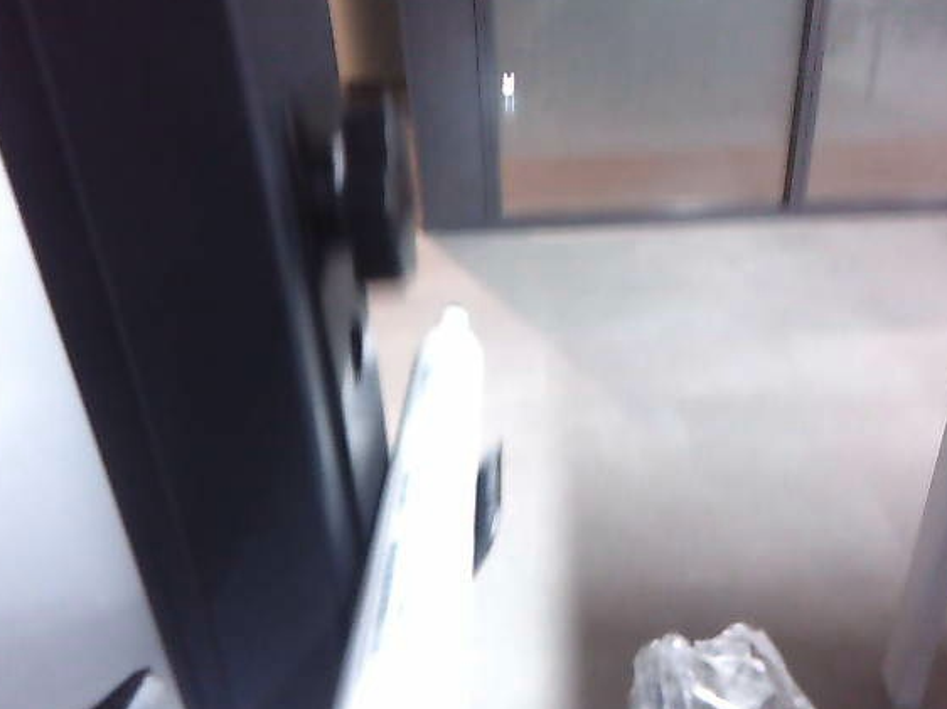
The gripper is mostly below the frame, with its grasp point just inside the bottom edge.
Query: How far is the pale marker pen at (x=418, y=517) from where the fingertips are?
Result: 2.2 cm
